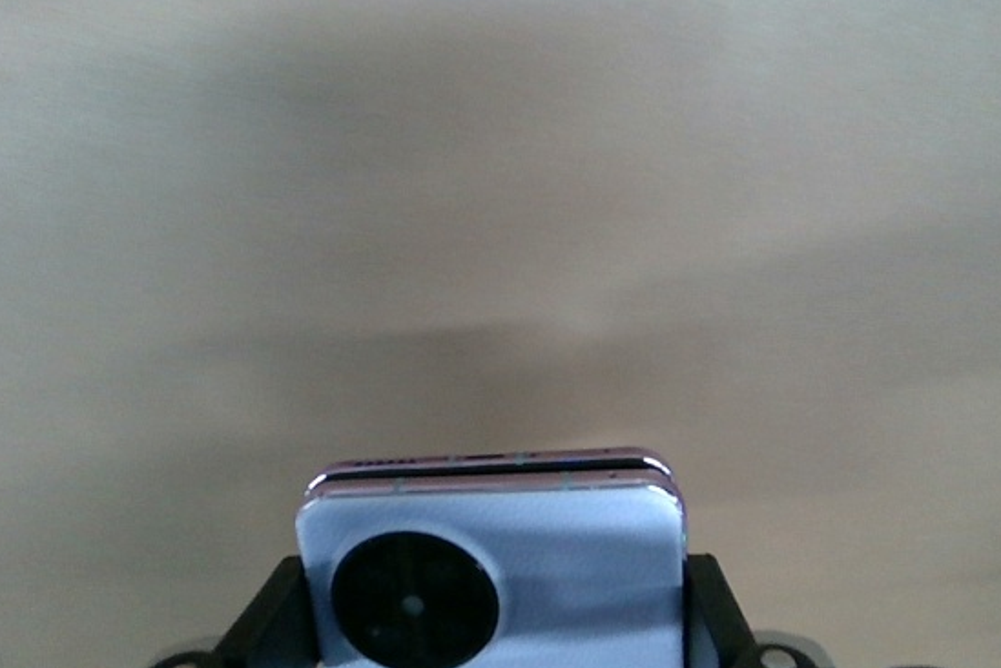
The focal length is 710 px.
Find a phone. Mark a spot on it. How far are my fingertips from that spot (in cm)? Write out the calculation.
Where the fingertips would meet: pixel (501, 575), depth ~ 16.4 cm
Phone: pixel (500, 594), depth ~ 13.1 cm
Forward = object depth - fingertip depth = 13.1 - 16.4 = -3.3 cm
Right of the fingertips ~ 0.2 cm
Down from the fingertips ~ -0.8 cm
Straight-line distance = sqrt(forward**2 + right**2 + down**2) = sqrt((-3.3)**2 + 0.2**2 + (-0.8)**2) = 3.4 cm
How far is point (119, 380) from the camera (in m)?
0.249
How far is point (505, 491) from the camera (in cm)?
12.8
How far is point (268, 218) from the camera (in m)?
0.223
